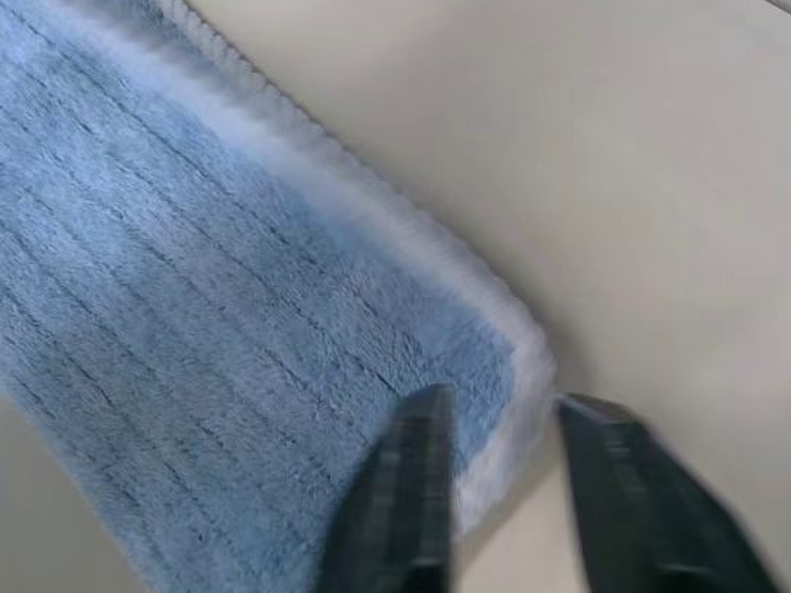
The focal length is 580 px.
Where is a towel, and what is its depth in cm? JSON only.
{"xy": [225, 299], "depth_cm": 14.1}
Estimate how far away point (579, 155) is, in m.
0.144
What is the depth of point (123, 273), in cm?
14.6
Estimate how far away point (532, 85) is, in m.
0.151
